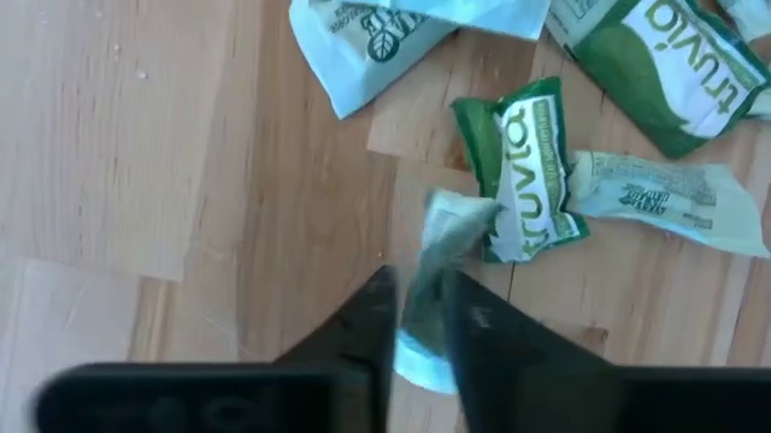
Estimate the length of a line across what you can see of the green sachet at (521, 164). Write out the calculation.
Real span ≈ 4.5 cm
Opposite edges: (506, 97), (541, 251)
Apparent span = √((541 - 506)² + (251 - 97)²) = 158 px
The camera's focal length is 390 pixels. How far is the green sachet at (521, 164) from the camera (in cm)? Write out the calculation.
Depth = focal length · real span / apparent span = 390 · 4.5 / 158 = 11.1 cm
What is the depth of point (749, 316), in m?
0.130
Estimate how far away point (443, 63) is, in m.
0.115
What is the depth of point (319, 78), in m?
0.108
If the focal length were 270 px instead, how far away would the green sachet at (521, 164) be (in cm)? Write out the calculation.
Depth = focal length · real span / apparent span = 270 · 4.5 / 158 = 7.7 cm
